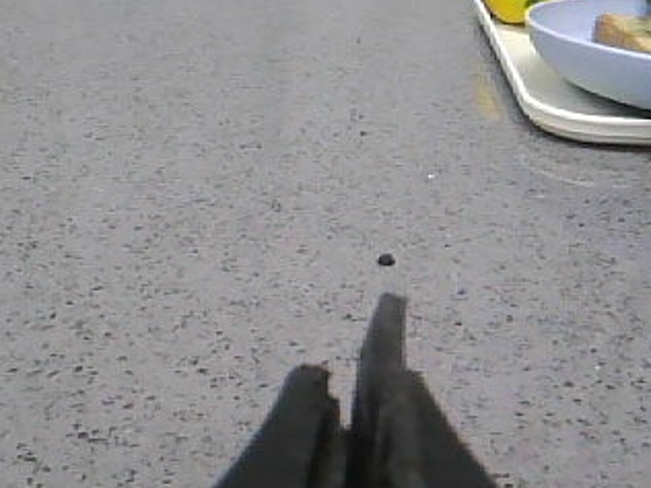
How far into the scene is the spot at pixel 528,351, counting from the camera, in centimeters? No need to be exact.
Roughly 29 cm.
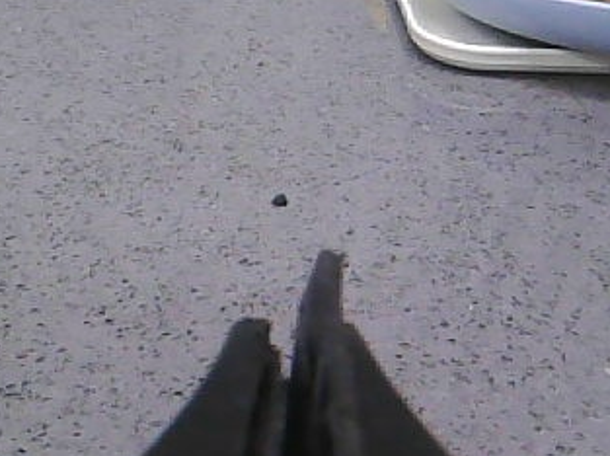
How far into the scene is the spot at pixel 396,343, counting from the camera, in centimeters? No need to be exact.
Roughly 28 cm.
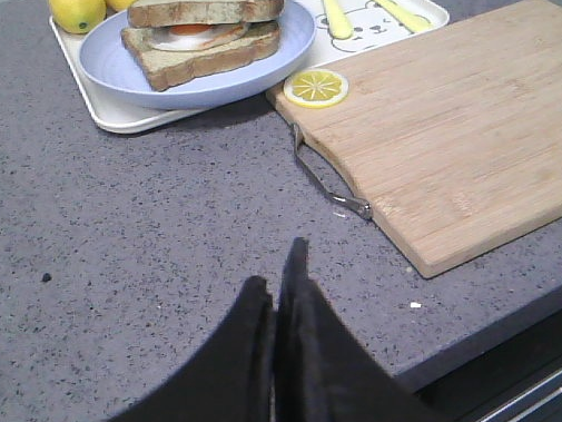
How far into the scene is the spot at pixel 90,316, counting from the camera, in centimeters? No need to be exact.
Roughly 34 cm.
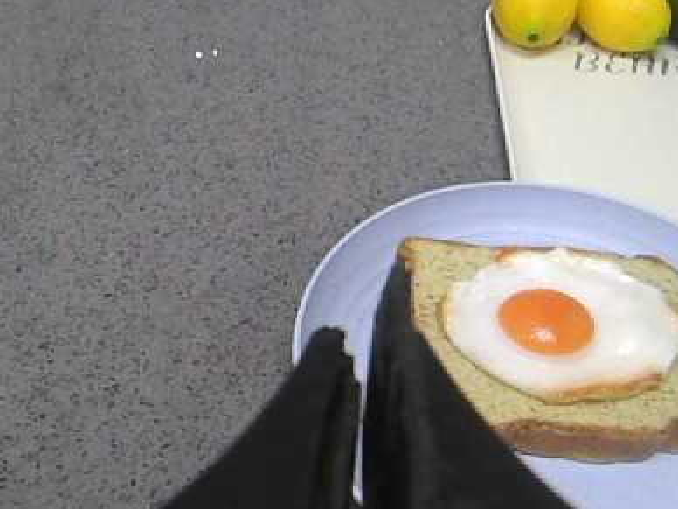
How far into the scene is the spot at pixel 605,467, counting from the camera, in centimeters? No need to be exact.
Roughly 36 cm.
